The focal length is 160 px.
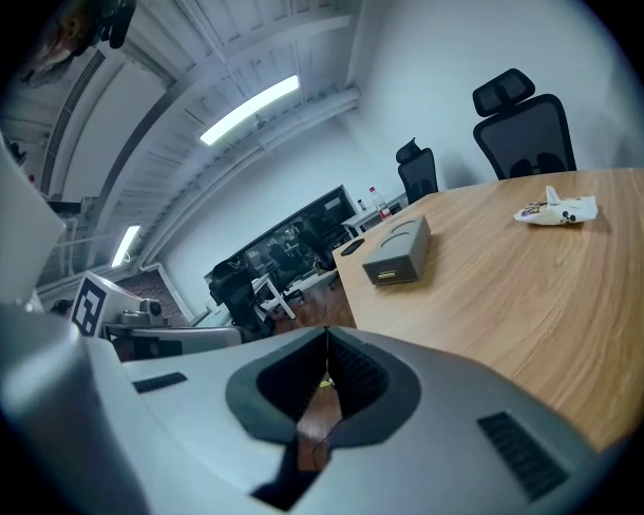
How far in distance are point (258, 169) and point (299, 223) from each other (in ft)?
5.258

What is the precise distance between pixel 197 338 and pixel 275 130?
105.90 inches

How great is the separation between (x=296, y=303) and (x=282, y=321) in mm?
455

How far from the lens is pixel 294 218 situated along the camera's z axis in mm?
2986

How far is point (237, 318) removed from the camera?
1.224 metres

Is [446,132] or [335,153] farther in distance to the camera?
[335,153]

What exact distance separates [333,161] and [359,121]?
0.865 meters

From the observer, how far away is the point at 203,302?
3.298 m

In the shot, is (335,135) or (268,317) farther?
(335,135)

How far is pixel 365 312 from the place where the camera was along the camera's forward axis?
1.040ft

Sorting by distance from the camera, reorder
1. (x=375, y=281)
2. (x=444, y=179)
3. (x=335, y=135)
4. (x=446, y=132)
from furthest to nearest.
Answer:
(x=335, y=135) → (x=444, y=179) → (x=446, y=132) → (x=375, y=281)

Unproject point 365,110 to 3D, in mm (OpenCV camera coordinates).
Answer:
(676, -2305, 1897)

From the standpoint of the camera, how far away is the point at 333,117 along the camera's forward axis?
247.8 centimetres

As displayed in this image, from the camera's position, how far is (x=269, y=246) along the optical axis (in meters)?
3.125

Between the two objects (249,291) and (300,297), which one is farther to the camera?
(300,297)

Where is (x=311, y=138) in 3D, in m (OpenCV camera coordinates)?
(-0.201, -2.236, 2.582)

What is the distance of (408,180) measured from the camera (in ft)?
4.862

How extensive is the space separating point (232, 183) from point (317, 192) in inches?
66.63

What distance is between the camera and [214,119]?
154.8 cm

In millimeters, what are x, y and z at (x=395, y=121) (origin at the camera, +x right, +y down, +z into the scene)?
(945, -1755, 1564)

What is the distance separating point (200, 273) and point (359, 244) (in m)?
3.804

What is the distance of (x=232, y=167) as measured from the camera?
81.93 inches

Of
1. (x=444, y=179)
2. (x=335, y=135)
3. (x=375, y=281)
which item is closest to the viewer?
(x=375, y=281)
